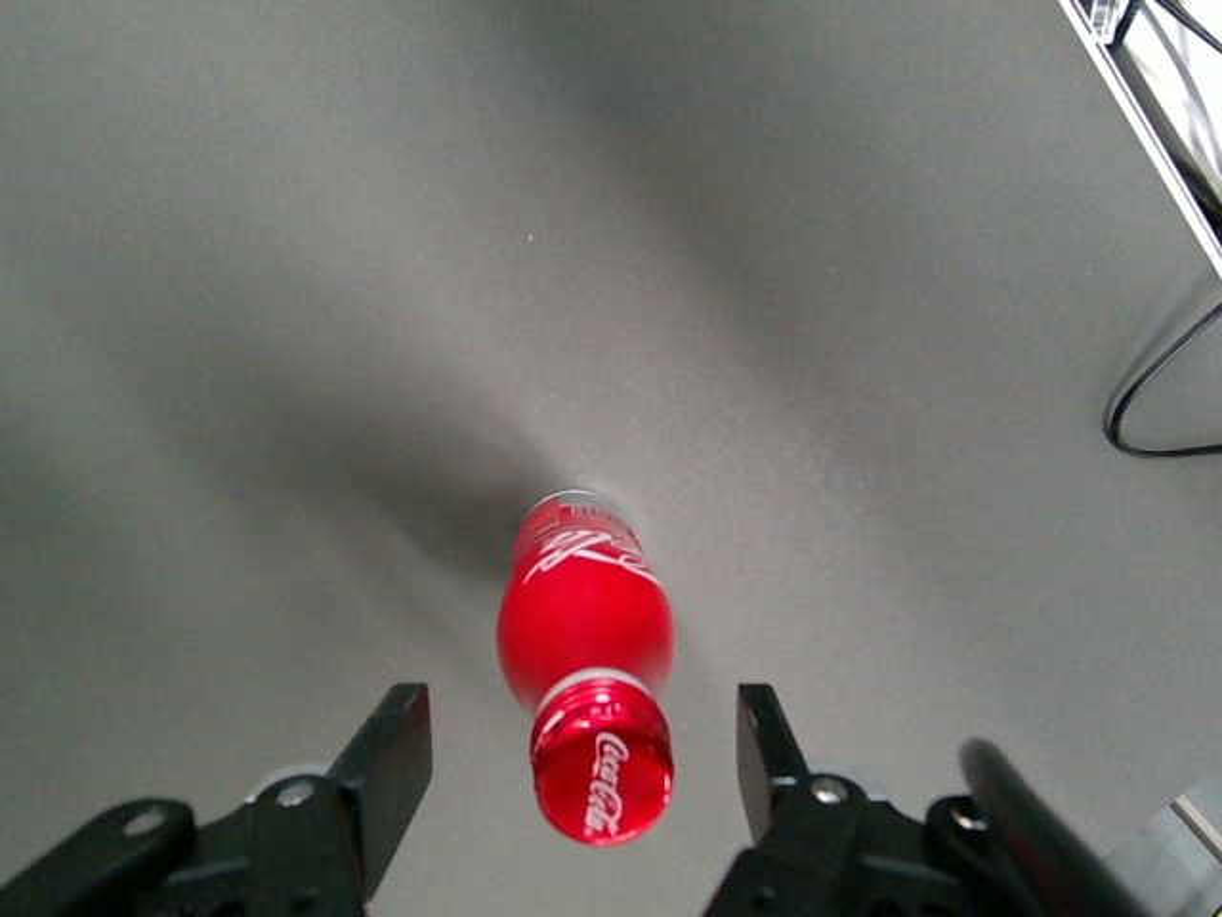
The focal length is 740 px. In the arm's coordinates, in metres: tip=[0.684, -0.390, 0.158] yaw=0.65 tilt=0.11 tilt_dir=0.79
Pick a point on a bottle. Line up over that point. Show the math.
Bottle: at (583, 625)
Where the gripper would land: (573, 712)
Gap right in the image ~ 0.004 m
Gap up in the image ~ 0.011 m
Image right, in the arm's axes = (cos(yaw), sin(yaw)) = (cos(0.65), sin(0.65)) = (0.796, 0.605)
Image up, in the arm's axes = (-sin(yaw), cos(yaw)) = (-0.605, 0.796)
Move = gap right * image right + gap up * image up = 0.004 * (0.796, 0.605) + 0.011 * (-0.605, 0.796) = (-0.003, 0.011) m
New position = tip + move = (0.684, -0.390) + (-0.003, 0.011) = (0.681, -0.379) m
Distance to move = sqrt((-0.003)**2 + 0.011**2) = 0.011 m
Lined up to begin with (within 0.02 m)? 0.011 < 0.02, so yes
